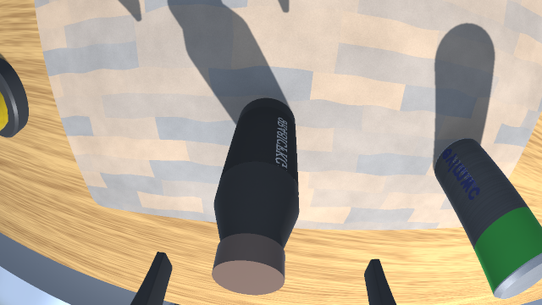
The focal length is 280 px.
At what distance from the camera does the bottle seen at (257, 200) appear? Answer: 11.7 centimetres
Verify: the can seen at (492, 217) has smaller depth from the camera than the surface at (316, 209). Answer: yep
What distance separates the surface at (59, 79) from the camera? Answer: 19.0 centimetres
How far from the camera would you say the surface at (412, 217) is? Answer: 26.4 centimetres
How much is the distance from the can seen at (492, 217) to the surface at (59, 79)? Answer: 35.8 centimetres
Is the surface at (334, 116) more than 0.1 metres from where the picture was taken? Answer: yep
